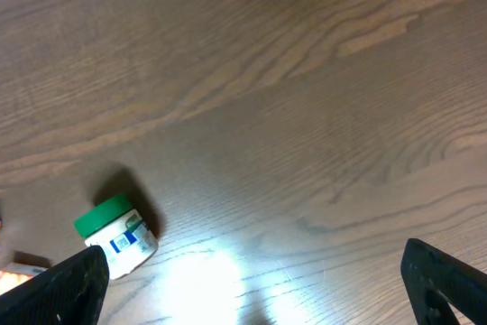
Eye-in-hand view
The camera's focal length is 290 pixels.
(1) How far laterally do the gripper fingers have to travel to be aligned with the lid at (105, 212)?
Solution: Left by 16.6cm.
(2) Along the gripper's pointing direction, how far is the fingertip plane from the lid at (105, 212)?
Solution: 20.8cm.
